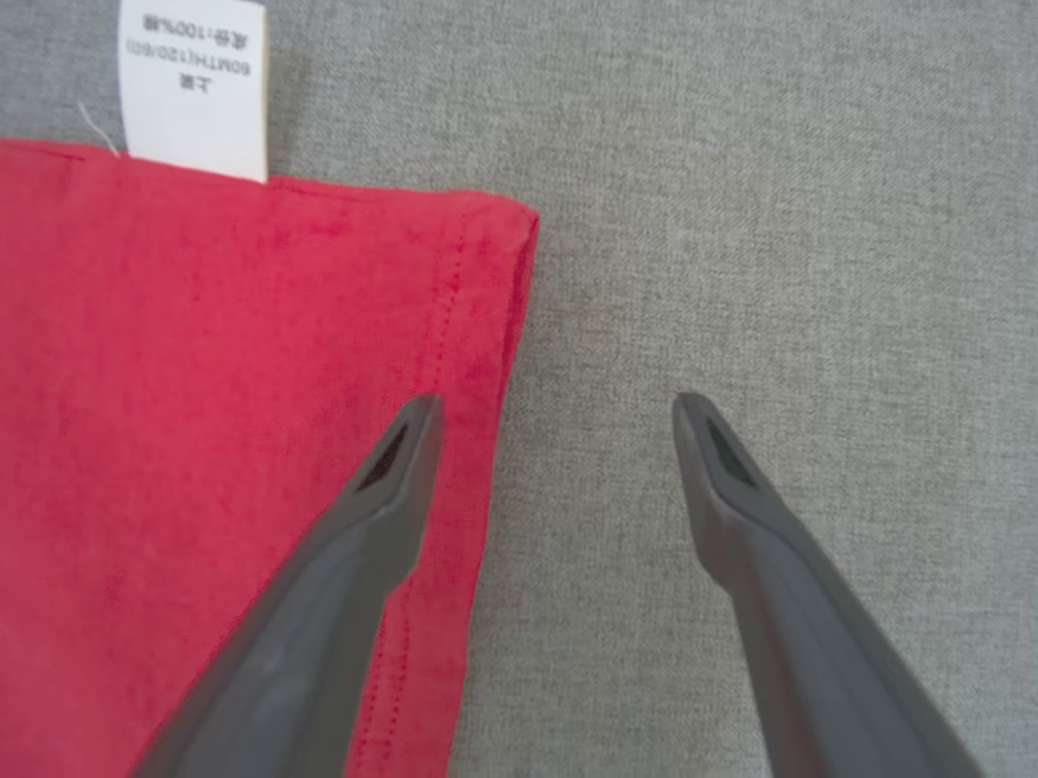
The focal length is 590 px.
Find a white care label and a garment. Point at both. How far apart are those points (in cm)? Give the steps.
White care label: pixel (190, 32), depth ≈ 10.1 cm
Garment: pixel (132, 337), depth ≈ 11.5 cm
Difference in the image plane ≈ 5.8 cm
Depth difference = 11.5 − 10.1 = 1.4 cm
Distance = √(difference in the image plane² + depth difference²) = √(5.8² + 1.4²) = 6.0 cm
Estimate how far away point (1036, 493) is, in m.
0.13
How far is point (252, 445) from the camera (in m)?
0.12
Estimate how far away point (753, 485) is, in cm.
8.3
